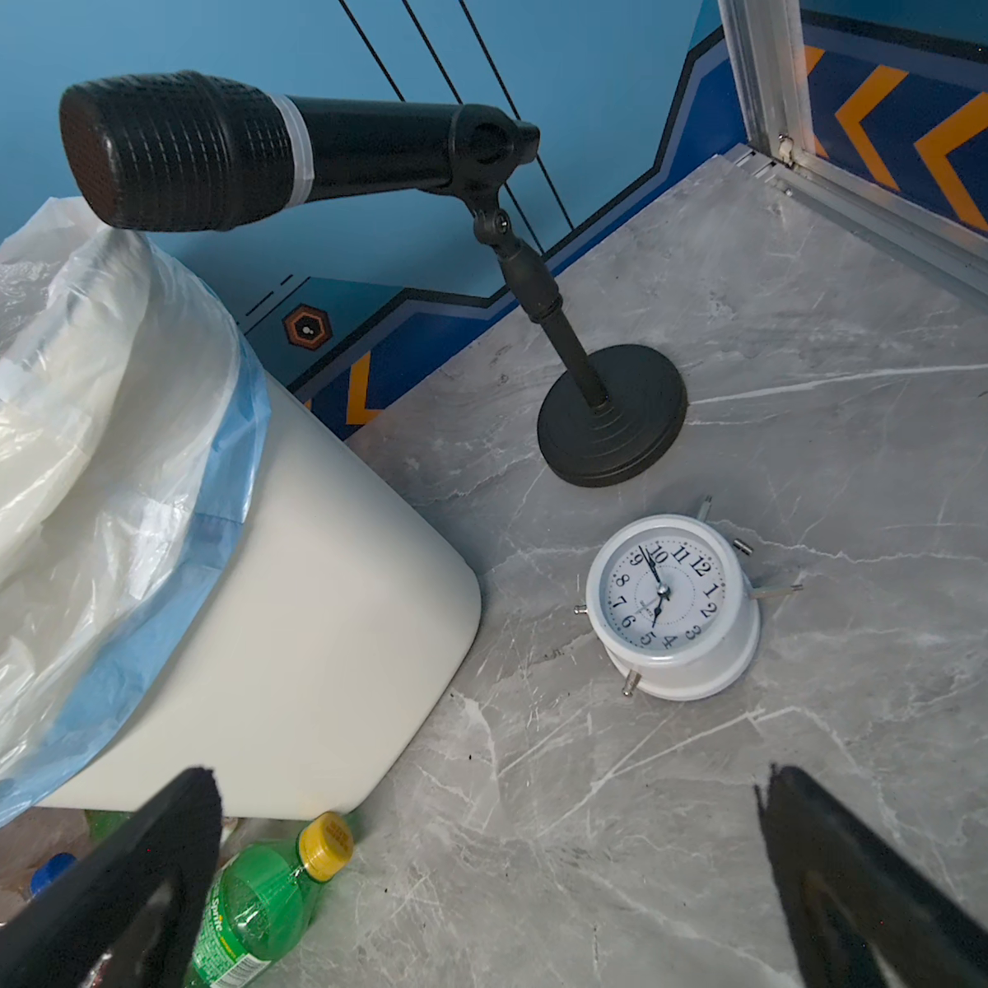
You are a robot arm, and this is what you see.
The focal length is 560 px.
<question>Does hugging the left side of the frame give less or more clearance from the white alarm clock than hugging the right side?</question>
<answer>more</answer>
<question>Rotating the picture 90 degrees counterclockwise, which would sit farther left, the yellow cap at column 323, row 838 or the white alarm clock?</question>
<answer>the white alarm clock</answer>
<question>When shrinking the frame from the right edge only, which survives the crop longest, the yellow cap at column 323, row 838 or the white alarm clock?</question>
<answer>the yellow cap</answer>
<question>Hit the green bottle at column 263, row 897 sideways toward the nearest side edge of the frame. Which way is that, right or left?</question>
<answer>left</answer>
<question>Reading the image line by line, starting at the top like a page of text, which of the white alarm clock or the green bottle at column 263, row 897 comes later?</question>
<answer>the green bottle</answer>
